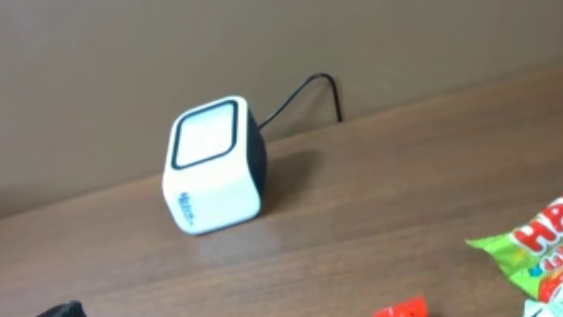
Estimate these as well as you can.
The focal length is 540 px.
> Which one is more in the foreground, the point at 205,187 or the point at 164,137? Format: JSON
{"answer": "point at 205,187"}
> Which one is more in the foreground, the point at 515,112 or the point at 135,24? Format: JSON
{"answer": "point at 515,112"}
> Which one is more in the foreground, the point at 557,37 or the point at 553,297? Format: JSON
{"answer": "point at 553,297"}
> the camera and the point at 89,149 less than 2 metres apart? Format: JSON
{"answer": true}
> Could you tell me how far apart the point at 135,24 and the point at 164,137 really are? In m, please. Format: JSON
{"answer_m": 0.150}
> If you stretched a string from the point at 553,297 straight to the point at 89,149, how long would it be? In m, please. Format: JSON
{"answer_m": 0.628}
